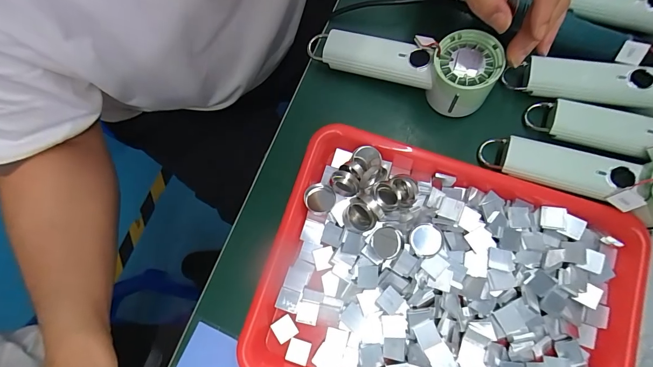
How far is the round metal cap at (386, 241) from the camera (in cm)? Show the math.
Edge pixels: (369, 243), (404, 243)
Actual size ≈ 3.3 cm
Size in pixels = 404 − 369 = 35 px
Focal length ≈ 330 px
Distance from the camera = focal length × actual size ÷ size in pixels = 330 × 3.3 ÷ 35 = 31.1 cm
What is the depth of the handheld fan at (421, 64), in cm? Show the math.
Edge pixels: (310, 57), (505, 55)
Actual size ≈ 20.8 cm
Size in pixels = √((505 − 310)² + (57 − 55)²) = 195 px
Distance from the camera = focal length × actual size ÷ size in pixels = 330 × 20.8 ÷ 195 = 35.2 cm
